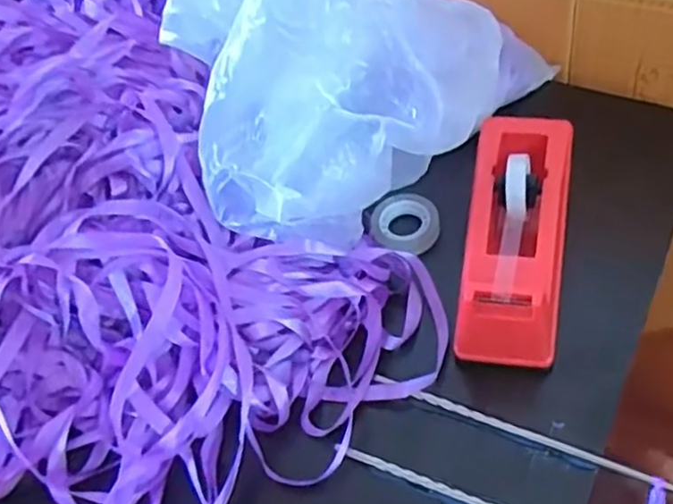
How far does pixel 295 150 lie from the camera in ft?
1.343

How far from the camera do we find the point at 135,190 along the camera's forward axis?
0.497 m

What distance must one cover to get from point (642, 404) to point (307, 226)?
0.629m

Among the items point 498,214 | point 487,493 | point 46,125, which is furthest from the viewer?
point 46,125

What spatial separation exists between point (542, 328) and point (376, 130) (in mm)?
145

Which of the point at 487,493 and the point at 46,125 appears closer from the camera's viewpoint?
the point at 487,493

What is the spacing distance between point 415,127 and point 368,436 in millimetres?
181

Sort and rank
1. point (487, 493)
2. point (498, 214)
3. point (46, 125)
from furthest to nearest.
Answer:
point (46, 125) → point (498, 214) → point (487, 493)

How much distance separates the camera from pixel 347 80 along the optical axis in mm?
410

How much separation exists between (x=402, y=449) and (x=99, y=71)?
0.335 meters

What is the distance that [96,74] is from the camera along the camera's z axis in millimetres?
531

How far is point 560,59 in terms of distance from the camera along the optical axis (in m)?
0.580

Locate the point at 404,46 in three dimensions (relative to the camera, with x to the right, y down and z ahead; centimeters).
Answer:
(4.0, -11.5, 41.4)

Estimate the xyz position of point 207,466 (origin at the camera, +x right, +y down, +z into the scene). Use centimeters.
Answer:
(-7.3, 12.4, 41.5)

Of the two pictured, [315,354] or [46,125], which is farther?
[46,125]

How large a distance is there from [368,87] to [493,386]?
0.192 meters

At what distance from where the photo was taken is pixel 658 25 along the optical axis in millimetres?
524

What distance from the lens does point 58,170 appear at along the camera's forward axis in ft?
1.638

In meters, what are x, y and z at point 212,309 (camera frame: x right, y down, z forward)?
(-0.069, 0.035, 0.424)

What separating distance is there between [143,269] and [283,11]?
17.5 centimetres

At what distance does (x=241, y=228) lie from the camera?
1.464ft

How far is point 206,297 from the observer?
0.426 meters
